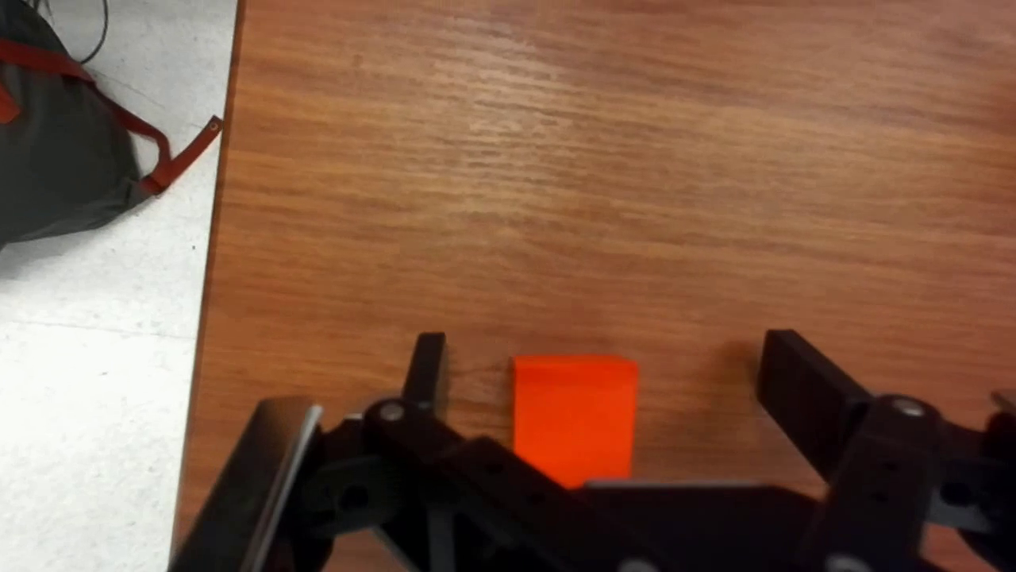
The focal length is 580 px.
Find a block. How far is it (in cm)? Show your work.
Pixel: (575, 422)
Opposite edges: (512, 421), (635, 421)
Size in the image = 635 - 512 = 123 px
True size: about 3.3 cm
Distance from the camera = focal length * true size / size in the image = 580 * 3.3 / 123 = 15.6 cm
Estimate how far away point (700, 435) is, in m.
0.174
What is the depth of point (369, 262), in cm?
17.5
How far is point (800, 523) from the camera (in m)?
0.088
